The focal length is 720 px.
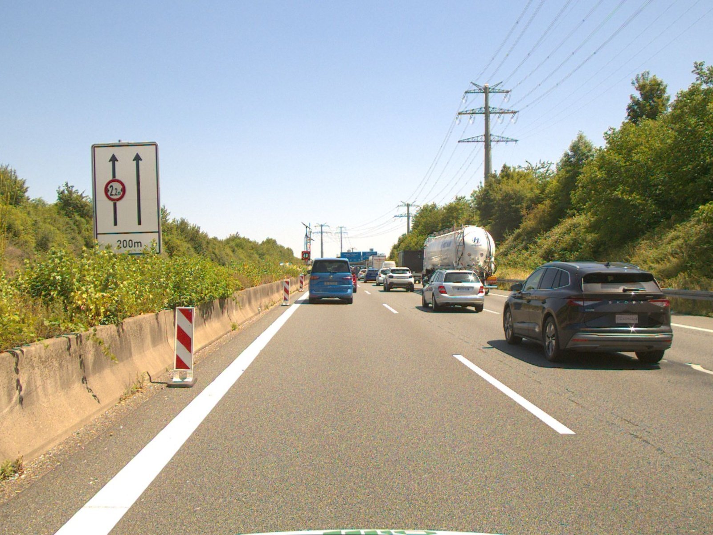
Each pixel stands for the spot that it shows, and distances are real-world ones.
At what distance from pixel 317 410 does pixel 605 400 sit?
3406 mm

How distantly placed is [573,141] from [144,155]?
6172cm

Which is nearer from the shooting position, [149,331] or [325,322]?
[149,331]

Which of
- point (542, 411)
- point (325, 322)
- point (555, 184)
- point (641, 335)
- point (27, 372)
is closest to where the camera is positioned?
point (27, 372)

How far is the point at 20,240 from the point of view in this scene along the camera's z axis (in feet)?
200

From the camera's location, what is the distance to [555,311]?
39.4 feet

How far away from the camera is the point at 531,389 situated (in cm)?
911

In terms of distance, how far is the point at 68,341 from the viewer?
6.92m

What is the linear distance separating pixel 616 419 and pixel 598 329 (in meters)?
3.47

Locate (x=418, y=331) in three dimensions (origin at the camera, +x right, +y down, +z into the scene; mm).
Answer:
(1476, 1464, 17293)

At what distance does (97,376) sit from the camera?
7.59m

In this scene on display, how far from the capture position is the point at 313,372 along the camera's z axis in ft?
34.4

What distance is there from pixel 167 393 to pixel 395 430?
3.32 m

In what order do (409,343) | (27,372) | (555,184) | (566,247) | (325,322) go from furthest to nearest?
(555,184) > (566,247) > (325,322) > (409,343) > (27,372)

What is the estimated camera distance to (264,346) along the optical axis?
13.9 m

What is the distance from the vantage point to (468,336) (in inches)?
632

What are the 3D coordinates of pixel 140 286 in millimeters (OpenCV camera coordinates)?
(-3049, 258, 10074)

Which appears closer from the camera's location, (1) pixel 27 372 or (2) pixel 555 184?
(1) pixel 27 372

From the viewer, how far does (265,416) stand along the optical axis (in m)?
7.51

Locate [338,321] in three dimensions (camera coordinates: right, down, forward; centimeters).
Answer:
(-53, 145, 2041)

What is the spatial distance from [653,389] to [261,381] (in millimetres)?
5081

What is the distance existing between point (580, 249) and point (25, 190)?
5091 cm

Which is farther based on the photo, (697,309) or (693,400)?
(697,309)
